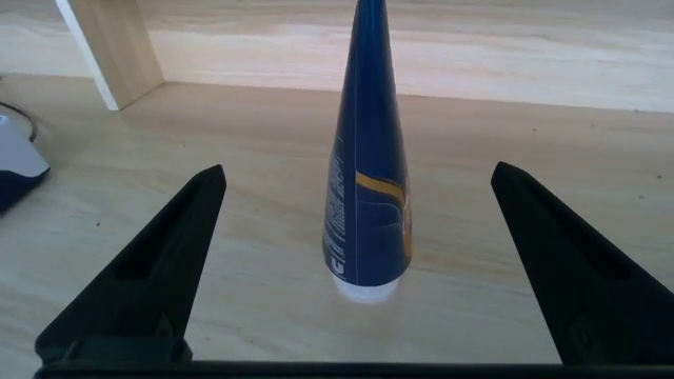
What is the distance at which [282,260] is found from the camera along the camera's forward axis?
0.852 ft

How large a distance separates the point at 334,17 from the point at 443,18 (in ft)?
0.41

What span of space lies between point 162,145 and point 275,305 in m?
0.26

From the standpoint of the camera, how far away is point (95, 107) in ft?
1.59

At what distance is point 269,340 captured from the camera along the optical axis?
0.698ft

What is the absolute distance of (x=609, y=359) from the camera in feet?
0.24

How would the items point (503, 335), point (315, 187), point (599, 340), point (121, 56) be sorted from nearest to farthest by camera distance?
point (599, 340) → point (503, 335) → point (315, 187) → point (121, 56)

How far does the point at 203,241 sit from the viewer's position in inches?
3.99

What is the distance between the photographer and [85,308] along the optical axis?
6.7cm

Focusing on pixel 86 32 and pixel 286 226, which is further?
pixel 86 32

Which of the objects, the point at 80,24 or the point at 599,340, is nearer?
the point at 599,340

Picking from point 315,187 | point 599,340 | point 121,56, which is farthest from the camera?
point 121,56

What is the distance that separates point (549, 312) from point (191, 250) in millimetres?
96

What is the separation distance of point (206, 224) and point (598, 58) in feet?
1.49

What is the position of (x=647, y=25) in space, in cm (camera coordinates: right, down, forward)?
(31.2, -16.7, 35.1)

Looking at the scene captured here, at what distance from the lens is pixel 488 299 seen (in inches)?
9.01

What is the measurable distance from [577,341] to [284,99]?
0.43 m

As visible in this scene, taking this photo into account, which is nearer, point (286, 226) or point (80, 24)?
point (286, 226)

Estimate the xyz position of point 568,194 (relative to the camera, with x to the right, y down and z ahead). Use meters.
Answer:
(0.203, 0.003, 0.305)

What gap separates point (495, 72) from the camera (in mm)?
415

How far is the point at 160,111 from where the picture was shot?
1.530ft

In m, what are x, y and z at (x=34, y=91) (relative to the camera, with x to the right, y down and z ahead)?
(-0.475, -0.157, 0.541)

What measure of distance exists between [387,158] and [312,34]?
33.9 cm
